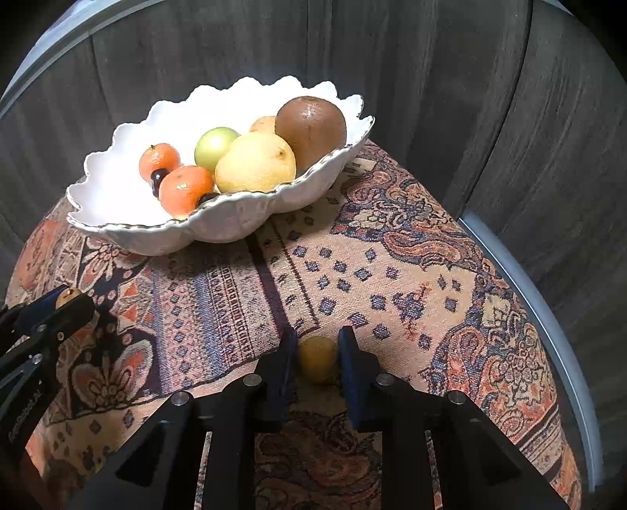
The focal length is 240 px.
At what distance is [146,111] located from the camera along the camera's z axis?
11.31 inches

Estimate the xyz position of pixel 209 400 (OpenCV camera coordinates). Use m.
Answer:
(-0.035, 0.043, 0.066)

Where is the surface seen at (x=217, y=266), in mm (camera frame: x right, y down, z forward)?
(-68, -3, 157)

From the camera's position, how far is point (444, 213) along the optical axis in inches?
7.68

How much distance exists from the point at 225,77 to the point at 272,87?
0.184m

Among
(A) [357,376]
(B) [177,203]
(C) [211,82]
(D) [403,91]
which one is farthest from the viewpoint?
(C) [211,82]

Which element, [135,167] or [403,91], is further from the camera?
[403,91]

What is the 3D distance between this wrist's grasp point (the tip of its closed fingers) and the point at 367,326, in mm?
28

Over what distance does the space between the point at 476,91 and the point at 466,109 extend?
29mm

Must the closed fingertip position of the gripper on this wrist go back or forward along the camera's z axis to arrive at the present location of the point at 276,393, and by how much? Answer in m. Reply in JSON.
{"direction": "back", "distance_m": 0.057}

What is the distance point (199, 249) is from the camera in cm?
16.6

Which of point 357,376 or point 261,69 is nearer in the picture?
point 357,376

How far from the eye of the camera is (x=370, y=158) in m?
0.234

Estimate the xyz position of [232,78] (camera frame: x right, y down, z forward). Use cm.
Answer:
(-15.7, -35.6, 32.5)

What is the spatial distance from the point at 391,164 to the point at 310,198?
0.136 meters

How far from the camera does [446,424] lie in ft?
0.177

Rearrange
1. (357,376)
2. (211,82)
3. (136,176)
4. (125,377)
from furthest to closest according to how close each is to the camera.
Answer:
(211,82)
(136,176)
(125,377)
(357,376)

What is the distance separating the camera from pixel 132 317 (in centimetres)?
13.3

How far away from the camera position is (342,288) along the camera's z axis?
0.480 feet

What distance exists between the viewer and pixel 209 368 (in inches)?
4.68

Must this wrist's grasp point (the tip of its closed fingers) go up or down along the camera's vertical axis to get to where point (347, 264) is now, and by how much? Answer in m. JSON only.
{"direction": "up", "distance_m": 0.040}

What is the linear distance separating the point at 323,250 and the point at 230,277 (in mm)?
65

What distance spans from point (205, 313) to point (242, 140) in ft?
0.372

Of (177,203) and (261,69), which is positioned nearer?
(177,203)

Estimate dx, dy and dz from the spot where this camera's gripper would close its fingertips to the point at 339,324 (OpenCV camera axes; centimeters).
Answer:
(1.2, -0.6, 0.5)

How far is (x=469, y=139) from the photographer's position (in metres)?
0.211

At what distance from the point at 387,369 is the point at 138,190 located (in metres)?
0.273
